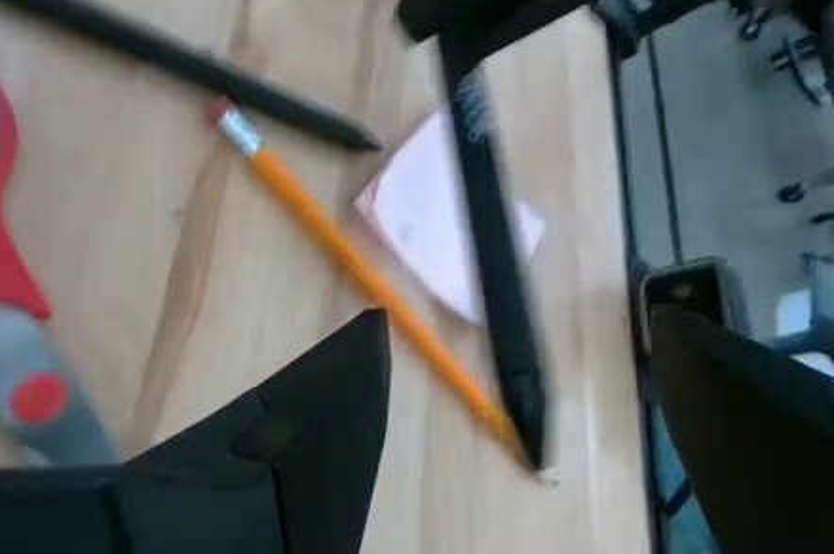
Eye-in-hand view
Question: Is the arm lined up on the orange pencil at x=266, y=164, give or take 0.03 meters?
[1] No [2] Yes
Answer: [1] No

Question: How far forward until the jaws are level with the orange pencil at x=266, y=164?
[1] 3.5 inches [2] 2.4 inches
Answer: [1] 3.5 inches

